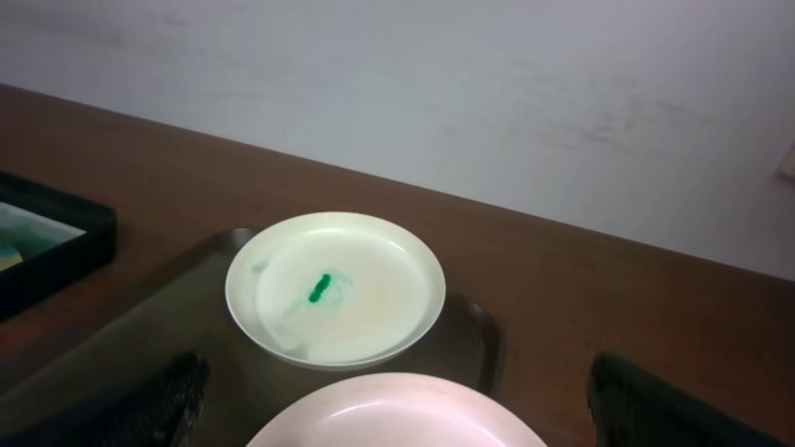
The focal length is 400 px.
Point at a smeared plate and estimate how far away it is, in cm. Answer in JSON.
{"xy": [336, 277], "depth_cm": 39.6}
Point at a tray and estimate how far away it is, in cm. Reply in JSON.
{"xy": [180, 322], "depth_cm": 31.9}
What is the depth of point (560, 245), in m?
0.54
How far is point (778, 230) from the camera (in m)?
0.53
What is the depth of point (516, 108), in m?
0.56
